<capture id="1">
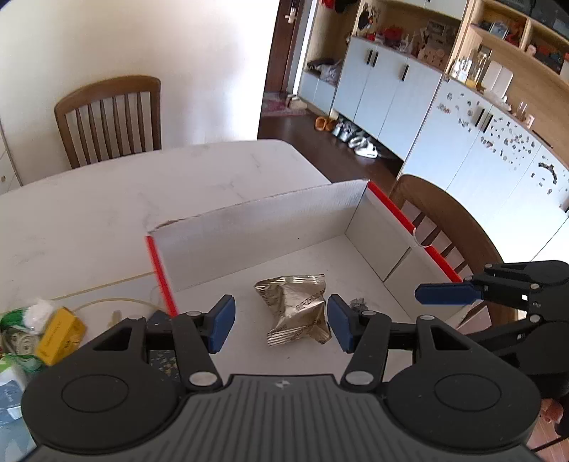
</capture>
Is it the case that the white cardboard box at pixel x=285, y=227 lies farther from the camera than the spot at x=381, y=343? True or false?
True

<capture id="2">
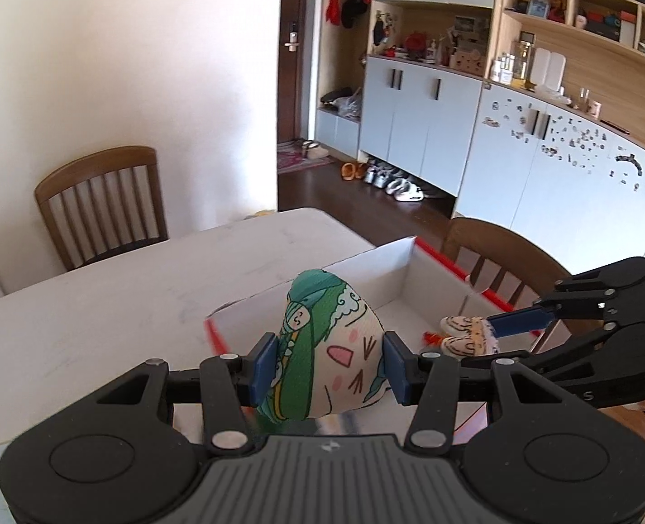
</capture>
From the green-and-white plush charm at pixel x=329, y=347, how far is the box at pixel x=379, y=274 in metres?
Approximately 0.30 metres

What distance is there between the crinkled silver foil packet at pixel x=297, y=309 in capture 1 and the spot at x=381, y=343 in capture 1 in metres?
Approximately 0.20 metres

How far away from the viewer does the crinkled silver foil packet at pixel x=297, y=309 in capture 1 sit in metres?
Approximately 0.27 metres

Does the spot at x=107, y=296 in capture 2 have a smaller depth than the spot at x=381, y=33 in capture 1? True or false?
True

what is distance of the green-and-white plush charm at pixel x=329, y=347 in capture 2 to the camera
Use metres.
Approximately 0.14 metres

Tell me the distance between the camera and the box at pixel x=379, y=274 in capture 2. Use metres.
Approximately 0.43 metres

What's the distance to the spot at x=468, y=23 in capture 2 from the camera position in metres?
Approximately 1.76 metres

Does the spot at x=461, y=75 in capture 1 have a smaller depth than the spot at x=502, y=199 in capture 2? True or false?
True

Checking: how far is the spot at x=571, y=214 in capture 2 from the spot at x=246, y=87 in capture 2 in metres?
Approximately 1.71 metres

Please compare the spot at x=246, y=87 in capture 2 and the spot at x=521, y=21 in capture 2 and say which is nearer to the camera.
The spot at x=246, y=87 in capture 2

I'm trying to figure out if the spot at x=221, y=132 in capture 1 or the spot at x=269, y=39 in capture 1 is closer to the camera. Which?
The spot at x=269, y=39 in capture 1

